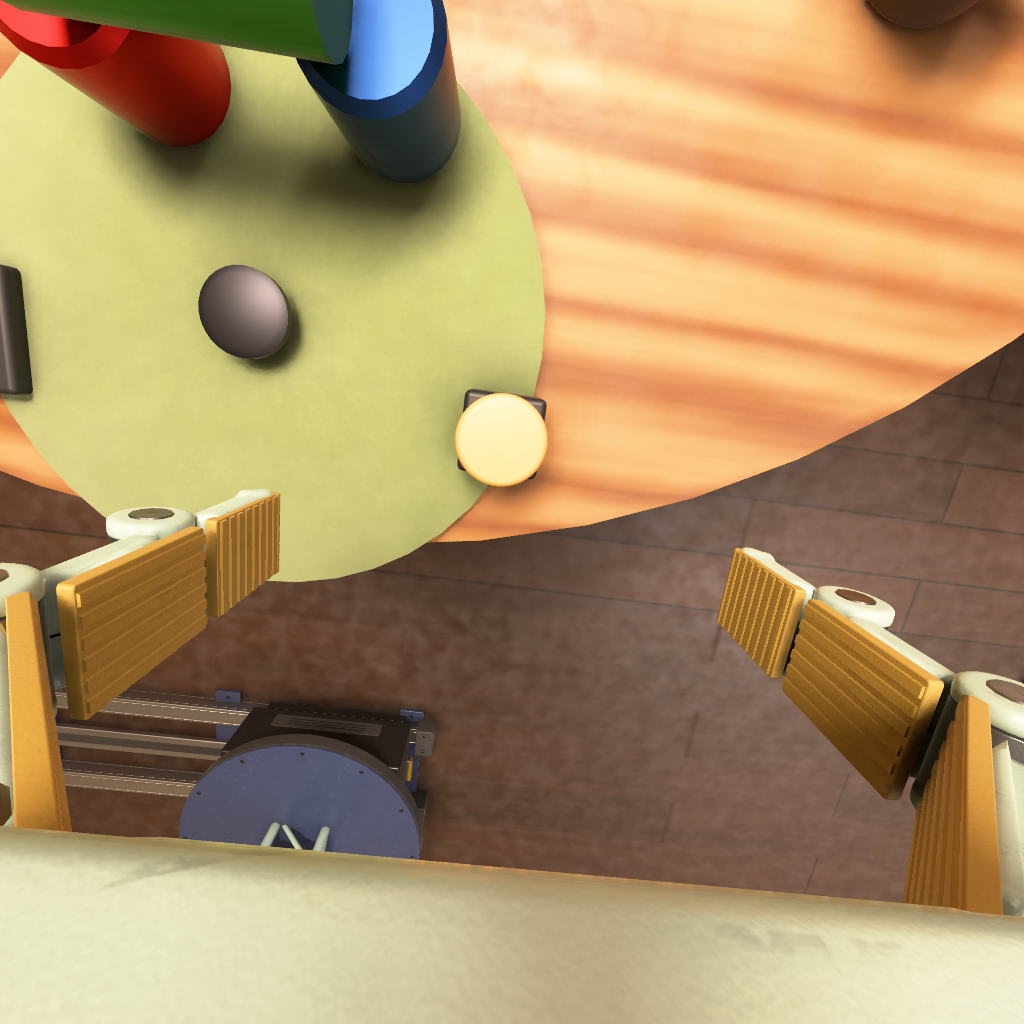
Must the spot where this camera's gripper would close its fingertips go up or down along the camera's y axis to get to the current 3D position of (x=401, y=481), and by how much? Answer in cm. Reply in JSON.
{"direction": "up", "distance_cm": 3.9}

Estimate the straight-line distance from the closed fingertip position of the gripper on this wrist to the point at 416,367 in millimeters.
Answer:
178

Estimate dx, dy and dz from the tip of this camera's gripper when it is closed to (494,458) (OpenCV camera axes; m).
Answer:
(-0.008, -0.048, 0.080)

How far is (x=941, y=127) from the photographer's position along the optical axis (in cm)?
30.3

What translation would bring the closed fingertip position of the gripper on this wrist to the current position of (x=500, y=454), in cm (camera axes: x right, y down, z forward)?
(-0.4, -5.0, 7.9)

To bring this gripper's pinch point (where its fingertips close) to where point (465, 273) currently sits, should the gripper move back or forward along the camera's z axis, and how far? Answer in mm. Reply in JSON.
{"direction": "forward", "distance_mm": 111}

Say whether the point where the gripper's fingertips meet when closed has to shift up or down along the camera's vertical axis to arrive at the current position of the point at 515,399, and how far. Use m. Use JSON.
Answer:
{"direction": "up", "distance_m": 0.079}

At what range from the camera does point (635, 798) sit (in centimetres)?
134.0

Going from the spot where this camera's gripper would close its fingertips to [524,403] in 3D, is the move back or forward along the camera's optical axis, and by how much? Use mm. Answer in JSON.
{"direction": "forward", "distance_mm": 73}

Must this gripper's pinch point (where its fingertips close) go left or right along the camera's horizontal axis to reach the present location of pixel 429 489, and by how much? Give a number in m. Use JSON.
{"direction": "left", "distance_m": 0.055}

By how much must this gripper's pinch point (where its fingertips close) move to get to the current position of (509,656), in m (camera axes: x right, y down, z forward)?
(-0.004, 0.333, 1.024)

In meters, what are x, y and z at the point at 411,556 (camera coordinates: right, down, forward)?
(-0.231, 0.102, 1.152)

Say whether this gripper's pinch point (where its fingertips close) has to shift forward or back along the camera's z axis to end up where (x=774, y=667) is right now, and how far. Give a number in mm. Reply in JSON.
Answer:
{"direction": "back", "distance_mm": 34}

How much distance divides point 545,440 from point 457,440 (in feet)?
0.159

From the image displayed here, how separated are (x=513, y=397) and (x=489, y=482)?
0.049 metres

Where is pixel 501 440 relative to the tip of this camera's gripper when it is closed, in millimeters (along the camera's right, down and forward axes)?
(-4, -58, 77)

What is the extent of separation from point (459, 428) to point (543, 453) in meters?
0.048

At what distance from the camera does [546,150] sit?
11.89 inches

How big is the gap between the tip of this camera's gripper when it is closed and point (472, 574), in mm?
980

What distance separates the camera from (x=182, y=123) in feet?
0.886
